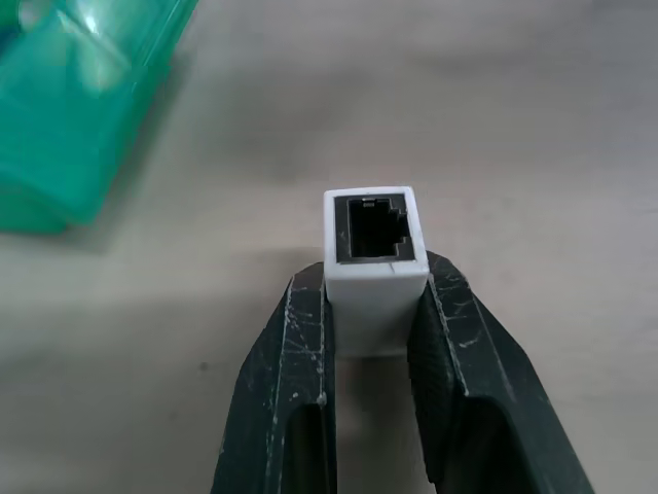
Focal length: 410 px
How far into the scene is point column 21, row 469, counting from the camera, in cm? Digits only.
8.0
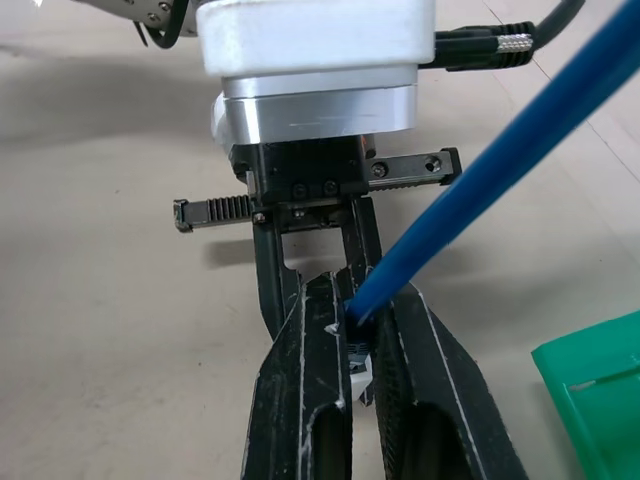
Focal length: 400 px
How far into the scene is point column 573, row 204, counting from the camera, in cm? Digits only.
20.2
